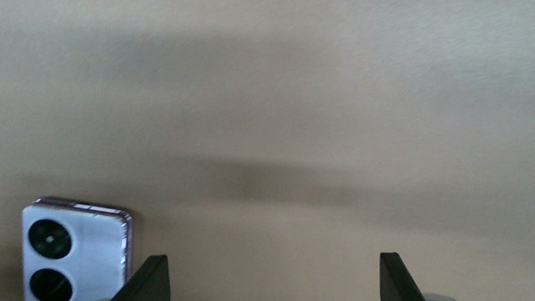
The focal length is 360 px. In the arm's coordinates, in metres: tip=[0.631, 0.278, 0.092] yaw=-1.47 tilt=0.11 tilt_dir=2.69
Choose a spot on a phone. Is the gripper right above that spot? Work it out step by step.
Phone: pixel (77, 243)
Spot straight below the gripper: (289, 186)
Gap right in the image ~ -0.150 m
Gap up in the image ~ -0.037 m
Image right, in the arm's axes = (cos(yaw), sin(yaw)) = (cos(-1.47), sin(-1.47)) = (0.101, -0.995)
Image up, in the arm's axes = (-sin(yaw), cos(yaw)) = (0.995, 0.101)
Move = gap right * image right + gap up * image up = -0.150 * (0.101, -0.995) + (-0.037) * (0.995, 0.101) = (-0.052, 0.146) m
New position = tip + move = (0.631, 0.278) + (-0.052, 0.146) = (0.579, 0.424) m
Distance to move = sqrt((-0.052)**2 + 0.146**2) = 0.155 m
Lined up (within 0.02 m)? 0.155 >= 0.02, so no
